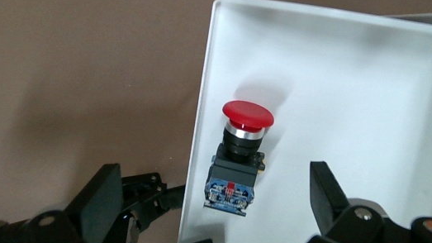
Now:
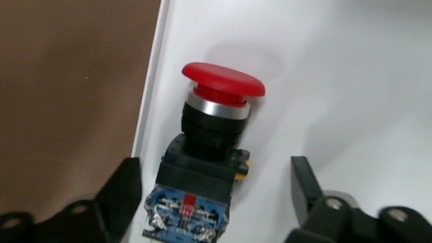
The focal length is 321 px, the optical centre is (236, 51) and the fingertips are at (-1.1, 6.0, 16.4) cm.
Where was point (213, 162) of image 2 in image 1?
[243, 164]
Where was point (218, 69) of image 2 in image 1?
[245, 108]
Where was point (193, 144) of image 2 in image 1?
[231, 153]
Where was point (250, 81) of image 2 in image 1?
[265, 116]
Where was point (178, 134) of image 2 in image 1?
[220, 143]
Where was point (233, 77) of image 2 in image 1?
[255, 115]
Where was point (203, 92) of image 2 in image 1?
[236, 124]
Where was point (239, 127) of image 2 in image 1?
[259, 143]
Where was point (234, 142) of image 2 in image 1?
[256, 151]
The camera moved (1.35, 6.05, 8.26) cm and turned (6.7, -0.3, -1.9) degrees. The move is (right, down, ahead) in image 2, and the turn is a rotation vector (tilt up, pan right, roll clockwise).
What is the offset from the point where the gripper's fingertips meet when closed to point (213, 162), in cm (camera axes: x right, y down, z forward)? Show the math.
Match in image 1: (243, 164)
Lens distortion: small
Without the rotation = (243, 164) rotated by (-6.7, 0.3, 1.9) degrees = (240, 208)
Parallax in y = 208 − 162 = 46 px
Pixels from centre = 208 − 51 = 157 px
Depth = (focal length × move down − pixels from centre × move ahead) ÷ parallax = (321 × 6.05 − 157 × 8.26) ÷ 46 = (1942.05 − 1296.82) ÷ 46 = 645.23 ÷ 46 = 14.0 cm
Right of the camera = (x − centre x) × depth ÷ focal length = (213 − 236) × 14.0 ÷ 321 = -1.0 cm
Down from the camera = (y − centre y) × depth ÷ focal length = (162 − 51) × 14.0 ÷ 321 = 4.8 cm
Offset = (right, down, depth) − fingertips = (-1.0, 4.8, 14.0) − (-1.1, 6.0, 16.4) = (0.1, -1.2, -2.4) cm
Is that point where the fingertips would close? maybe
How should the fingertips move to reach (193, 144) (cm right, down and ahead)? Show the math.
Match in image 1: (231, 153)
Lens distortion: small
Without the rotation = (231, 153) rotated by (-6.7, 0.3, 1.9) degrees = (228, 196)
Parallax in y = 196 − 144 = 52 px
Pixels from centre = 196 − 51 = 145 px
Depth = (focal length × move down − pixels from centre × move ahead) ÷ parallax = (321 × 6.05 − 145 × 8.26) ÷ 52 = (1942.05 − 1197.7) ÷ 52 = 744.35 ÷ 52 = 14.3 cm
Right of the camera = (x − centre x) × depth ÷ focal length = (193 − 236) × 14.3 ÷ 321 = -1.9 cm
Down from the camera = (y − centre y) × depth ÷ focal length = (144 − 51) × 14.3 ÷ 321 = 4.1 cm
Offset = (right, down, depth) − fingertips = (-1.9, 4.1, 14.3) − (-1.1, 6.0, 16.4) = (-0.8, -1.9, -2.1) cm
Is that point where the fingertips would close? no
